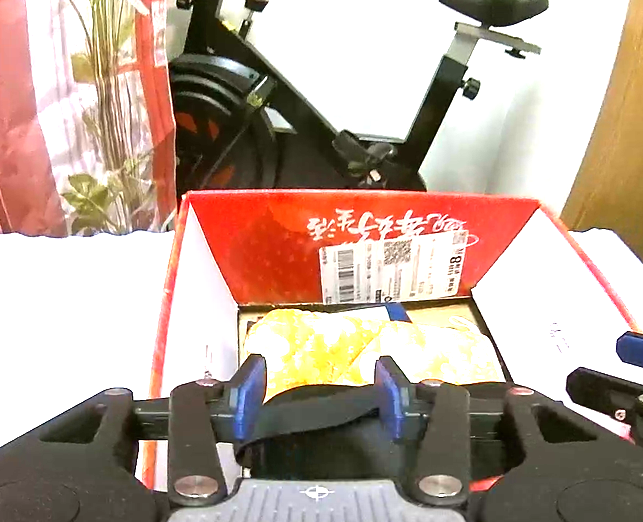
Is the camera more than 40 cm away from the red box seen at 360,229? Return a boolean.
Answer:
false
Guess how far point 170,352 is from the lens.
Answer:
19.4 cm
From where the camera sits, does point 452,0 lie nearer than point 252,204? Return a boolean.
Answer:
false
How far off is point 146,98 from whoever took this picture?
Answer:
75.9 cm
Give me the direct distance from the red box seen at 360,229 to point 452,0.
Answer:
71.3 cm
